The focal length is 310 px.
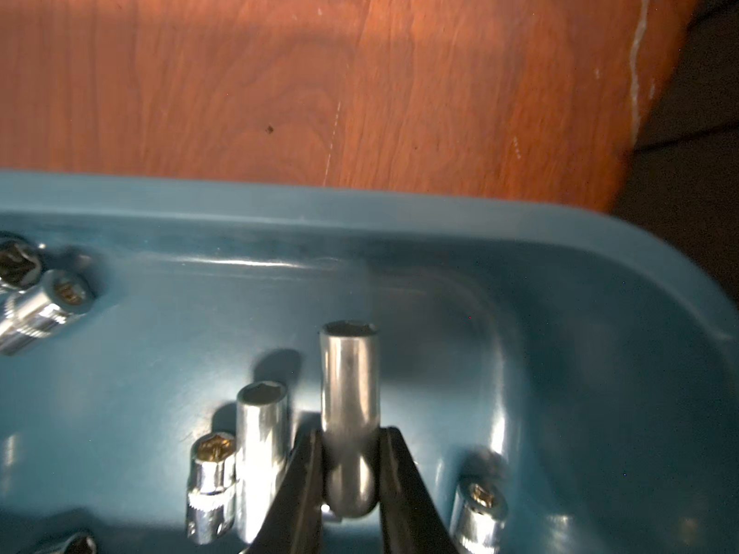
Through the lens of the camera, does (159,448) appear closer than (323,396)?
No

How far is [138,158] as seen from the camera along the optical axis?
10.2cm

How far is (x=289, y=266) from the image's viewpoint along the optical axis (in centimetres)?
10.8

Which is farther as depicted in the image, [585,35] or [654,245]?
[585,35]

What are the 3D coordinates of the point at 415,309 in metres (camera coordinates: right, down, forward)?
(0.016, 0.011, 0.113)

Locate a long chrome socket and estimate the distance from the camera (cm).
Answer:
[349,384], 8.0 cm

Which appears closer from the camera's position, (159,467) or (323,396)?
(323,396)

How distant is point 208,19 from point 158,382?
0.118 metres

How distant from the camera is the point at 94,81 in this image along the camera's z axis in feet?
0.321

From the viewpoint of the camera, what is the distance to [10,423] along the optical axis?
108 millimetres

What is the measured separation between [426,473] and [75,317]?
0.135 metres

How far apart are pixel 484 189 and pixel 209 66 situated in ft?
0.331

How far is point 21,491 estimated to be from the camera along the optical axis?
0.369 ft

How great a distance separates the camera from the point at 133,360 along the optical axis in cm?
10.9

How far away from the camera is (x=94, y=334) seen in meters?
0.106

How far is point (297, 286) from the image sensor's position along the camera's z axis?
109mm

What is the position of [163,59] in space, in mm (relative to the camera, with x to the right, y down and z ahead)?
(-68, -67, 99)

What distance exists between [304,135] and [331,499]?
103mm
